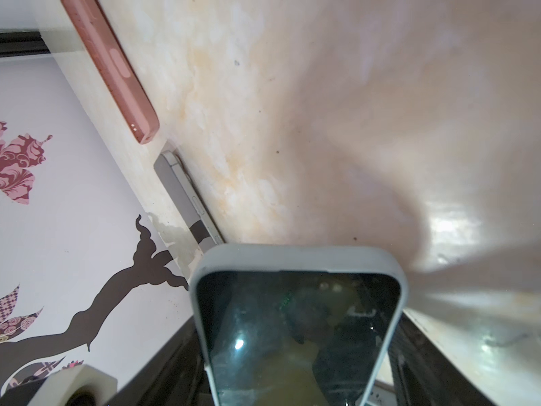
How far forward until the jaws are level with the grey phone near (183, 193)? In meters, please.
Approx. 0.133 meters
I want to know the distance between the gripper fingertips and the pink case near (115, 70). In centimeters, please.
Approx. 25.4 centimeters
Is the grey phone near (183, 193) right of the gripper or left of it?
Left
